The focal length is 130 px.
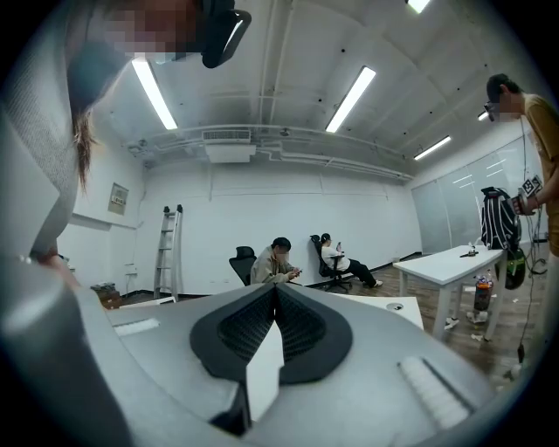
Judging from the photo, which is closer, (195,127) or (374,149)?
(195,127)

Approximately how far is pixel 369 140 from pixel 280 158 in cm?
283.5

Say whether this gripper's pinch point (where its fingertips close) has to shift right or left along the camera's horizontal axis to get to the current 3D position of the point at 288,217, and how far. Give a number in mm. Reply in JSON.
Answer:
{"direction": "right", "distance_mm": 260}

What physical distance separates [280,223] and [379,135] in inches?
145.51

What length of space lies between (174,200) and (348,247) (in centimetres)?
394.4

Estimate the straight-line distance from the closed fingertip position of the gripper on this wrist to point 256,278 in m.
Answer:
1.305

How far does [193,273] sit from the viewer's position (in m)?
2.161

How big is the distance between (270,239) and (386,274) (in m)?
2.670

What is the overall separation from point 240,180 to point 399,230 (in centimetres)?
463.1

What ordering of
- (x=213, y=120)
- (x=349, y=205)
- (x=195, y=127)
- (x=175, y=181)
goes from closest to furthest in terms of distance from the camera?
1. (x=195, y=127)
2. (x=213, y=120)
3. (x=175, y=181)
4. (x=349, y=205)

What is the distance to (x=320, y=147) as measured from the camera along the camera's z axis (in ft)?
9.579

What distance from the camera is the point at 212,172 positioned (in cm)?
260.5

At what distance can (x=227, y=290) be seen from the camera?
221.5 cm

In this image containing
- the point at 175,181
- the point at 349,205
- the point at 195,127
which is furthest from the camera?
the point at 349,205

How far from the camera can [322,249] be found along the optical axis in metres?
2.256

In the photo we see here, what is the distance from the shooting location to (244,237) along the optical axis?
8.064ft

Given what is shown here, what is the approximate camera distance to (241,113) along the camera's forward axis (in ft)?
6.550

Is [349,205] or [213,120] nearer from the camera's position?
[213,120]

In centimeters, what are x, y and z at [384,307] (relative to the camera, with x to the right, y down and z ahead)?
(40.1, 33.0, 35.0)

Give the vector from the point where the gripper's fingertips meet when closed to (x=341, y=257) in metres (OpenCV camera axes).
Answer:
(1.125, 0.627, 1.988)

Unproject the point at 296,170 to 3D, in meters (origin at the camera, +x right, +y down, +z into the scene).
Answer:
(0.471, -1.114, 2.944)

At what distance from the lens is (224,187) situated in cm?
258.8

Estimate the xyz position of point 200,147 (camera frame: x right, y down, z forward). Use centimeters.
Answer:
(-163.7, -154.9, 242.6)

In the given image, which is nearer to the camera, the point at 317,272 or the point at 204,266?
the point at 204,266

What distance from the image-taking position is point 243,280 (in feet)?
4.792

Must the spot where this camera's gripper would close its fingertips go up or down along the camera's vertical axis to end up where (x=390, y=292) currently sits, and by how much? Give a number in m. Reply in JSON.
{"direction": "down", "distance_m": 1.112}

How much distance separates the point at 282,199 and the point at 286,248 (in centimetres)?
148.3
